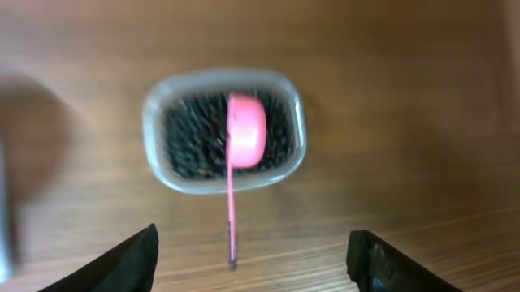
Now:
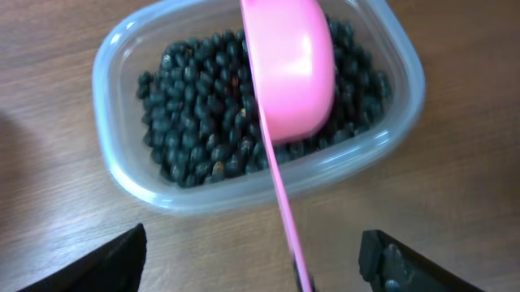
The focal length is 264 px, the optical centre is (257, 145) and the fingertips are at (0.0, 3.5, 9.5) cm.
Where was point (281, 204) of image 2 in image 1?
[230, 200]
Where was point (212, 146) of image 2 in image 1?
[201, 159]
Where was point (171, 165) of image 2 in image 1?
[178, 165]
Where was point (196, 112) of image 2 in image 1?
[194, 138]
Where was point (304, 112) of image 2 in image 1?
[248, 160]
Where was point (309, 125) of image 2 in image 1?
[249, 164]
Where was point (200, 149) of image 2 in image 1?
[194, 160]
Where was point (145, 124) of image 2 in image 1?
[166, 140]
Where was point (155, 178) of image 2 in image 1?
[171, 173]
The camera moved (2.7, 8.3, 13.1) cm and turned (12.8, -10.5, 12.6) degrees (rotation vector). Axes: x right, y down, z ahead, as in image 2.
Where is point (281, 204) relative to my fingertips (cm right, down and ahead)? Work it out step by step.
Same point in image 1: (230, 200)
Lens distortion: small
Without the rotation = (230, 200) rotated by (-12.8, 10.5, -12.6) degrees = (299, 265)
Disparity in y = 265 - 204 = 61 px
Pixels from centre = 265 - 145 = 120 px
Depth = (focal length × move down - pixels from centre × move ahead) / disparity = (264 × 8.3 - 120 × 13.1) / 61 = (2191.2 - 1572) / 61 = 619.2 / 61 = 10.2 cm
Right of the camera = (x - centre x) × depth / focal length = (281 - 257) × 10.2 / 264 = 0.9 cm
Down from the camera = (y - centre y) × depth / focal length = (204 - 145) × 10.2 / 264 = 2.3 cm
Offset = (right, down, depth) - fingertips = (0.9, 2.3, 10.2) - (0.0, 3.5, 9.5) = (0.9, -1.2, 0.7) cm
Is that point where the fingertips would close? maybe
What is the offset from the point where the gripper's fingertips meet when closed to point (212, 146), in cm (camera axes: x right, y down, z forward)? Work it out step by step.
Same point in image 1: (201, 159)
Lens distortion: small
Without the rotation = (201, 159) rotated by (-12.8, 10.5, -12.6) degrees = (260, 226)
Disparity in y = 226 - 146 = 80 px
Pixels from centre = 226 - 145 = 81 px
Depth = (focal length × move down - pixels from centre × move ahead) / disparity = (264 × 8.3 - 81 × 13.1) / 80 = (2191.2 - 1061.1) / 80 = 1130.1 / 80 = 14.1 cm
Right of the camera = (x - centre x) × depth / focal length = (212 - 257) × 14.1 / 264 = -2.4 cm
Down from the camera = (y - centre y) × depth / focal length = (146 - 145) × 14.1 / 264 = 0.1 cm
Offset = (right, down, depth) - fingertips = (-2.4, 0.1, 14.1) - (0.0, 3.5, 9.5) = (-2.4, -3.4, 4.6) cm
Is that point where the fingertips would close? no
